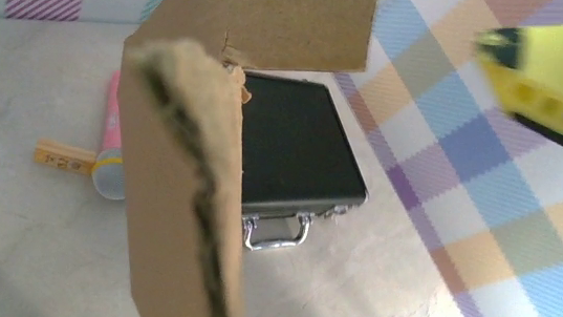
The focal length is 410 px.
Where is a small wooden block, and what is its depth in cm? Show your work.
Location: (51, 153)
Edges: (36, 148), (93, 165)
Span in the image = √((93 - 36)² + (165 - 148)²) = 59 px
Physical span ≈ 5.8 cm
Distance = focal length × physical span / span in the image = 410 × 5.8 / 59 = 40.3 cm
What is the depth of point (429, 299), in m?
0.659
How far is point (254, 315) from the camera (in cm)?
49.1
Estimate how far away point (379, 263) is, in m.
0.637
